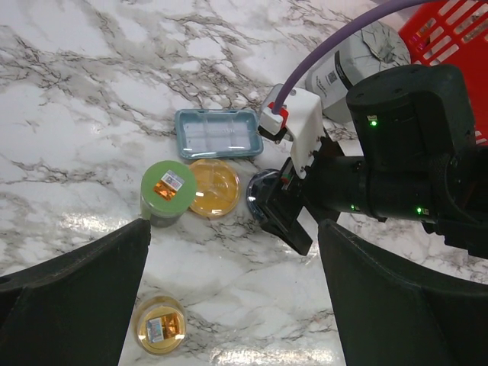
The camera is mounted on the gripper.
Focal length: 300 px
For the fingertips to be even with the red basket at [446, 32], the arm must advance 31.4 cm.
The left-right offset of the red basket with respect to the end effector is 26.4 cm right.
The left/right gap between the gripper fingers and the green jar measures 6.2 cm left.
The separation between the fingertips and the blue dish at [207, 133] measures 26.5 cm.
The gripper's remaining advance to be level with the green jar is 9.0 cm.
